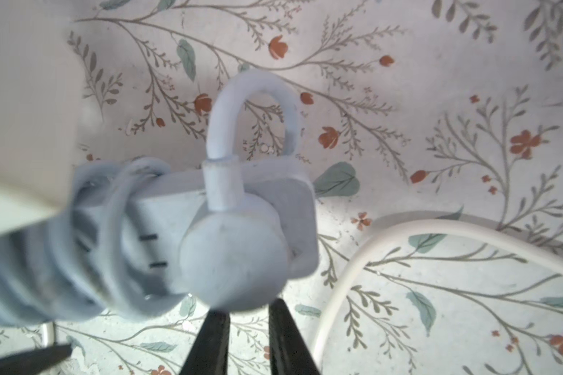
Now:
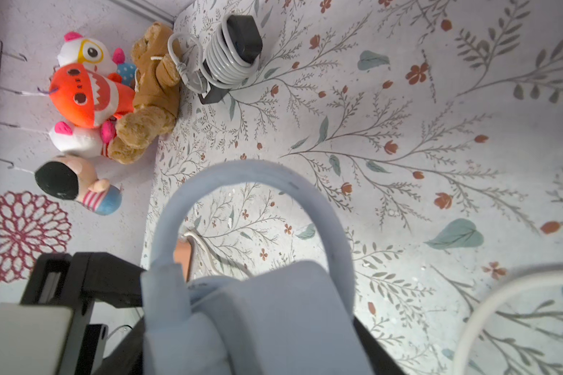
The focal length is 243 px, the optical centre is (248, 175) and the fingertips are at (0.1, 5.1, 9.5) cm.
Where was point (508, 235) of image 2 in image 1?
[382, 183]
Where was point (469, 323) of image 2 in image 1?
[334, 284]
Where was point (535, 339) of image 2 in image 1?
[377, 283]
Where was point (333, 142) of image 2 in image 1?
[186, 15]
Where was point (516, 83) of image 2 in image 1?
out of view
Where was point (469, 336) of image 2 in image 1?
[337, 300]
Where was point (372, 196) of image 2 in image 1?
[240, 121]
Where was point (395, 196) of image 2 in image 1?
[273, 125]
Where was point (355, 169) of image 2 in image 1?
[220, 73]
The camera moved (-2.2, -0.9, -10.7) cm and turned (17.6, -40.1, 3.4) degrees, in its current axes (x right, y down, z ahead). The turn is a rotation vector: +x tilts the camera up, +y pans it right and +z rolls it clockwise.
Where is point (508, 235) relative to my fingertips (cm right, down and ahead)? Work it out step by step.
Match in image 1: (382, 183)
Lens distortion: small
Without the rotation = (382, 183) rotated by (-17.6, 40.1, -3.4) degrees = (950, 310)
Parallax in x = 950 - 508 = 442 px
Pixels from centre = 950 - 248 = 702 px
Depth = (focal length * move right - pixels from centre * move ahead) / parallax = (243 * (-2.2) - 702 * (-10.7)) / 442 = (-534.6 - (-7511.4)) / 442 = 6976.8 / 442 = 15.8 cm
Right of the camera: about 17.0 cm
Down from the camera: about 3.7 cm
Offset = (right, down, depth) - fingertips = (17.0, 3.7, 15.8) - (0.1, 5.1, 9.5) = (16.9, -1.4, 6.3) cm
Between the fingers? no
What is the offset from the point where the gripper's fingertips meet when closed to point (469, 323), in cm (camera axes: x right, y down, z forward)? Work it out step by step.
Match in image 1: (334, 284)
Lens distortion: small
Without the rotation = (334, 284) rotated by (-17.6, 40.1, -3.4) degrees = (837, 592)
Parallax in x = 837 - 469 = 368 px
Pixels from centre = 837 - 248 = 589 px
Depth = (focal length * move right - pixels from centre * move ahead) / parallax = (243 * (-2.2) - 589 * (-10.7)) / 368 = (-534.6 - (-6302.3)) / 368 = 5767.7 / 368 = 15.7 cm
Right of the camera: about 14.3 cm
Down from the camera: about 9.0 cm
Offset = (right, down, depth) - fingertips = (14.3, 9.0, 15.7) - (0.1, 5.1, 9.5) = (14.2, 3.9, 6.2) cm
Between the fingers? no
